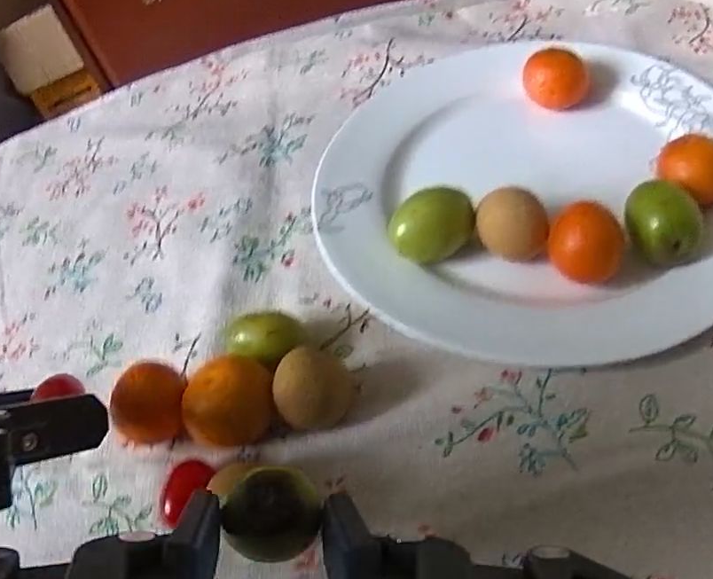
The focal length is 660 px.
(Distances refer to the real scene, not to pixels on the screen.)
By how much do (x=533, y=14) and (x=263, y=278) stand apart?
0.25 m

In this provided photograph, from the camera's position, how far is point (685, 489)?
0.18 m

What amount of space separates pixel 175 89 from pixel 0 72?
26.6 cm

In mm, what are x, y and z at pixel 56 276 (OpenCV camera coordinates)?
(-165, -10, 339)

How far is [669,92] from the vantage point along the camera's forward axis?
291 mm

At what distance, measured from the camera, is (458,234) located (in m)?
0.25

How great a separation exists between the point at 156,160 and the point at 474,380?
0.25m

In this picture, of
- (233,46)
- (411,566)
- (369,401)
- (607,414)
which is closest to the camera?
(411,566)

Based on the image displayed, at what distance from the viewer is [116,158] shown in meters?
0.40

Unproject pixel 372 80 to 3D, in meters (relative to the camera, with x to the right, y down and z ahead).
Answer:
(0.011, -0.122, 0.374)

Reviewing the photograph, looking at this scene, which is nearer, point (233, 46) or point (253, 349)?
point (253, 349)

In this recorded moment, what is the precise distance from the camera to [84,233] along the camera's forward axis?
1.179ft

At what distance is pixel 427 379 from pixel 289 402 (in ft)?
0.16

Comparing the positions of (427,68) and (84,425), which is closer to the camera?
(84,425)

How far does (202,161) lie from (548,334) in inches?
8.96

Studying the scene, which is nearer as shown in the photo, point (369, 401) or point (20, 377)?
point (369, 401)

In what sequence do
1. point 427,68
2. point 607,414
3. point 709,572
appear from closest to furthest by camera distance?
point 709,572
point 607,414
point 427,68

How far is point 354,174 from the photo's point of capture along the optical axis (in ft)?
0.99

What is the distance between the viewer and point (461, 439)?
21.6 centimetres

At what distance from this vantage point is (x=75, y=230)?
363mm

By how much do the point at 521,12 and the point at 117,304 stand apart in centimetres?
30.0

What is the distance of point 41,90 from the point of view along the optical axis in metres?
0.58

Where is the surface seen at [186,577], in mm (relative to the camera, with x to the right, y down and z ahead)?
(-26, 44, 93)
